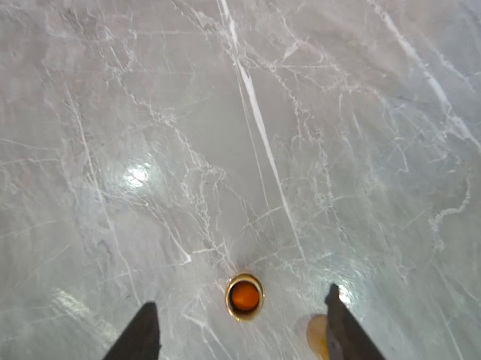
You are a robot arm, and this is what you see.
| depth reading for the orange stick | 6 in |
